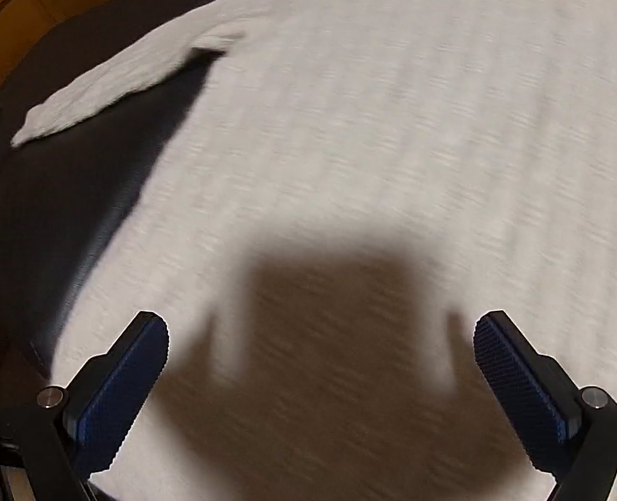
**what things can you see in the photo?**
there's a pale textured cloth, a dark smooth surface under it, a bit of brown in the corner and the two gripper fingers.

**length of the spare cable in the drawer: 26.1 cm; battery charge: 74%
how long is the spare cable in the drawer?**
the spare cable in the drawer is 26.1 cm long.

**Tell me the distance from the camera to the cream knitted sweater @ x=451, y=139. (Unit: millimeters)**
About 221 mm

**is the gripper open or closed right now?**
the gripper is open.

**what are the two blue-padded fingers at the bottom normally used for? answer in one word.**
gripping

